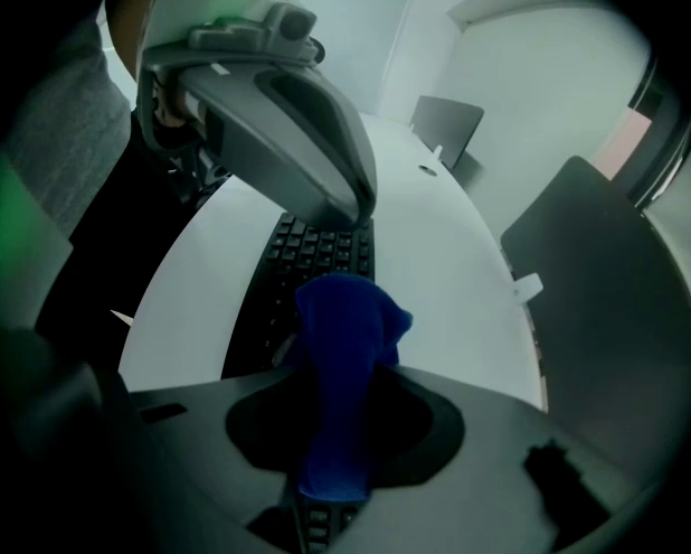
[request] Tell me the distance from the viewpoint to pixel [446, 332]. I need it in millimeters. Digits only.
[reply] 186
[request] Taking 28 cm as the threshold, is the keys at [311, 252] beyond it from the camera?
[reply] no
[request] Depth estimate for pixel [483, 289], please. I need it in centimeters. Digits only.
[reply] 23.5
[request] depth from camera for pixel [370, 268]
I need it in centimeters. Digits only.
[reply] 18.6
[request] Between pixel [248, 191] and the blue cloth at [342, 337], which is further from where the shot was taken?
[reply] pixel [248, 191]
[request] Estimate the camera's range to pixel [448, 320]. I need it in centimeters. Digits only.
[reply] 19.6
